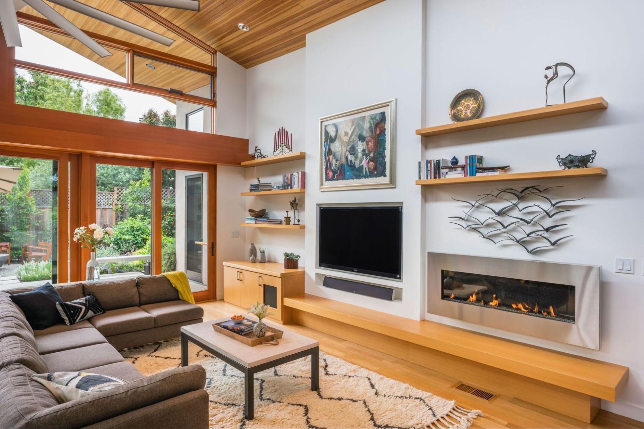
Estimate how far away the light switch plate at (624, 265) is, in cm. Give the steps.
Edges: (615, 266), (634, 266)
Actual size: about 13.4 cm
Size in pixels = 634 - 615 = 19 px
Focal length: about 370 px
Distance = focal length * actual size / size in pixels = 370 * 13.4 / 19 = 260.9 cm
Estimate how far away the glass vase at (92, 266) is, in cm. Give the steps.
Edges: (93, 251), (92, 281)
Actual size: about 34.6 cm
Size in pixels = sqrt((93 - 92)^2 + (281 - 251)^2) = 30 px
Distance = focal length * actual size / size in pixels = 370 * 34.6 / 30 = 426.7 cm
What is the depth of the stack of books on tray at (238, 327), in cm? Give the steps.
Edges: (220, 322), (252, 332)
Actual size: about 28.6 cm
Size in pixels = sqrt((252 - 220)^2 + (332 - 322)^2) = 34 px
Distance = focal length * actual size / size in pixels = 370 * 28.6 / 34 = 311.2 cm
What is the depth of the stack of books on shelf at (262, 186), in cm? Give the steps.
Edges: (249, 188), (272, 186)
Actual size: about 36.4 cm
Size in pixels = sqrt((272 - 249)^2 + (188 - 186)^2) = 23 px
Distance = focal length * actual size / size in pixels = 370 * 36.4 / 23 = 585.6 cm
